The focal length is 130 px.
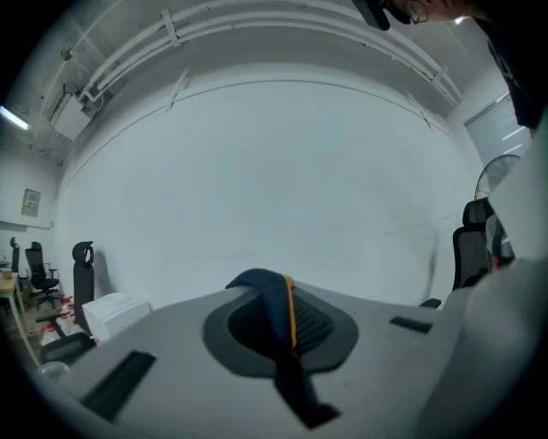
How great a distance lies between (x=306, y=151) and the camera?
55.1 cm

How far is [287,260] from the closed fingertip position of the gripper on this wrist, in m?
0.397

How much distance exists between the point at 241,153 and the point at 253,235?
14.76 inches

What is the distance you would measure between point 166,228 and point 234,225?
0.338m

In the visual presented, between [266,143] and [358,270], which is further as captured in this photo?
[266,143]

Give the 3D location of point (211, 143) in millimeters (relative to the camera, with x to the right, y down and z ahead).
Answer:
(-317, -370, 548)

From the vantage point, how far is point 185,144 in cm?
54.8

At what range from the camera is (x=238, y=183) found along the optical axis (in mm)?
524

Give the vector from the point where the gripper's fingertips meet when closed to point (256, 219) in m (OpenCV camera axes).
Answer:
(-0.082, -0.047, 0.397)

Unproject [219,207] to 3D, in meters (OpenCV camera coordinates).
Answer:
(-0.230, -0.047, 0.510)

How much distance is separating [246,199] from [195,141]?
17.09 inches

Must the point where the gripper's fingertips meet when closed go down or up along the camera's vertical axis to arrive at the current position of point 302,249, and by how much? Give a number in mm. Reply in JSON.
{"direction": "down", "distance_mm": 71}

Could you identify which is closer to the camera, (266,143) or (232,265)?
(232,265)

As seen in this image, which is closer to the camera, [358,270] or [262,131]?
[358,270]

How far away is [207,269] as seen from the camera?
476 mm

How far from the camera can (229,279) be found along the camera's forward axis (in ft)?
1.553

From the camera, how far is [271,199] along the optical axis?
20.40 inches

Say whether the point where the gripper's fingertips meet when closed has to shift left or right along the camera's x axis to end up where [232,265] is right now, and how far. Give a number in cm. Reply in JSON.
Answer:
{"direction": "left", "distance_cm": 17.7}

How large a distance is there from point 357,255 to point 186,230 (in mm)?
753

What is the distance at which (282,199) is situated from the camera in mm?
520

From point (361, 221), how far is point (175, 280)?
88.2cm

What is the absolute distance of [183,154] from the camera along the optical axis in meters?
0.540

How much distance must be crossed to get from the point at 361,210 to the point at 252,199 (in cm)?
48.8

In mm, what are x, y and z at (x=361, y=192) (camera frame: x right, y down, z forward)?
(405, -121, 533)

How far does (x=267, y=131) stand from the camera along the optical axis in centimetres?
56.1
